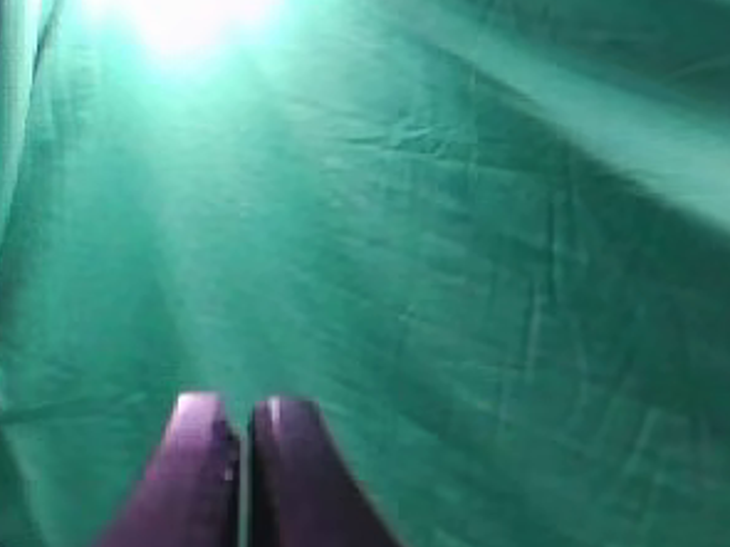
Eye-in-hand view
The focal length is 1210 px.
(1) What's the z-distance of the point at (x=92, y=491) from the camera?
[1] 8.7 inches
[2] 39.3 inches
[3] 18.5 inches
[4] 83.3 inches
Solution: [2] 39.3 inches
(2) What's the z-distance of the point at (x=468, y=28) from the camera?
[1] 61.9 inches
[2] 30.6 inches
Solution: [2] 30.6 inches
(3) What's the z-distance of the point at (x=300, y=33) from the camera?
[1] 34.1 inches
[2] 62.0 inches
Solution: [1] 34.1 inches
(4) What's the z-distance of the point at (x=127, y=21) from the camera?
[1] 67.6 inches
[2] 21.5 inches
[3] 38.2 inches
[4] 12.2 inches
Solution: [3] 38.2 inches
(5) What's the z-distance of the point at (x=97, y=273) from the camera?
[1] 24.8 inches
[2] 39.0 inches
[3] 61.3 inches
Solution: [2] 39.0 inches
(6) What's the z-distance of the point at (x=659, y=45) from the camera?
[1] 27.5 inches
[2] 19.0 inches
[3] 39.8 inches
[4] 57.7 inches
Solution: [1] 27.5 inches
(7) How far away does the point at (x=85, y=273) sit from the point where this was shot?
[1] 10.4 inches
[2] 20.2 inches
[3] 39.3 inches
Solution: [3] 39.3 inches
